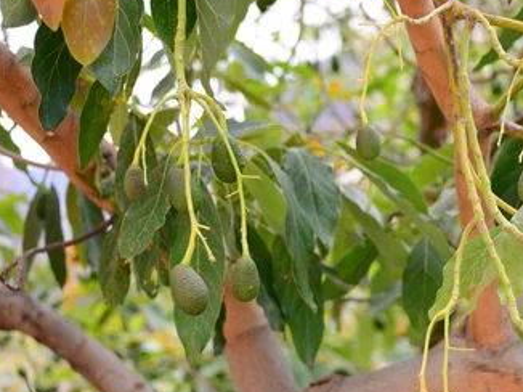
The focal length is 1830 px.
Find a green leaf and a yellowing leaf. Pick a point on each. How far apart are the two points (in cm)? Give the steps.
Green leaf: at (206, 272), depth: about 155.5 cm
Yellowing leaf: at (89, 4), depth: about 138.8 cm
Difference in the image plane: about 21.8 cm
Depth difference = 155.5 - 138.8 = 16.7 cm
Distance = sqrt(difference in the image plane^2 + depth difference^2) = sqrt(21.8^2 + 16.7^2) = 27.5 cm
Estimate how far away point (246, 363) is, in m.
1.981
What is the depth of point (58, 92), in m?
1.504
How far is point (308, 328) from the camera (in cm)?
187.7
